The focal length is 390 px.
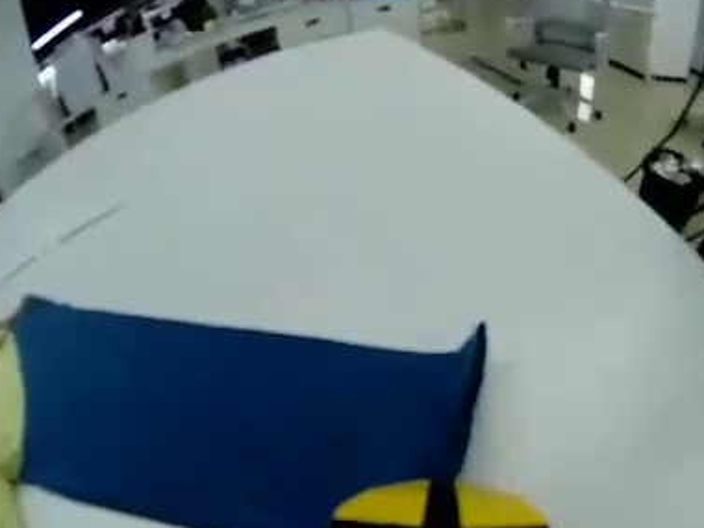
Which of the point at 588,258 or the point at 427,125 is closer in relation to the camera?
the point at 588,258

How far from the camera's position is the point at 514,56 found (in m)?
1.776

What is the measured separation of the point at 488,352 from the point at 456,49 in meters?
3.890

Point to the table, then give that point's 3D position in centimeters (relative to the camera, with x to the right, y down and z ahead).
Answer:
(380, 178), at (2.1, -6.6, 29.6)

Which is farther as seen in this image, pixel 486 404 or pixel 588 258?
pixel 588 258

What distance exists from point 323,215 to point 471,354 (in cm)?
15.3

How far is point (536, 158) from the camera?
0.919 ft

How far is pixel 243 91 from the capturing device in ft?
2.061

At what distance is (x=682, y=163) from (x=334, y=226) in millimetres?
1435

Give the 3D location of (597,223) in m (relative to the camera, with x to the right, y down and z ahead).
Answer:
(0.154, -0.030, 0.212)

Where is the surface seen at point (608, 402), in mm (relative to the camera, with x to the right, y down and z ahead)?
(107, 58, 131)

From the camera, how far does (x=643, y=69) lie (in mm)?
2446

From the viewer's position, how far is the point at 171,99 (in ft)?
2.636

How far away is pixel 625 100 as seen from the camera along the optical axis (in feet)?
7.161

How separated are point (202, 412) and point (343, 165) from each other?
226mm

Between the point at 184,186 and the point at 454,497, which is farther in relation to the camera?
the point at 184,186

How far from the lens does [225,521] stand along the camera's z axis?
0.134 metres

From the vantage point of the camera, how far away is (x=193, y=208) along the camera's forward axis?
33.8 centimetres
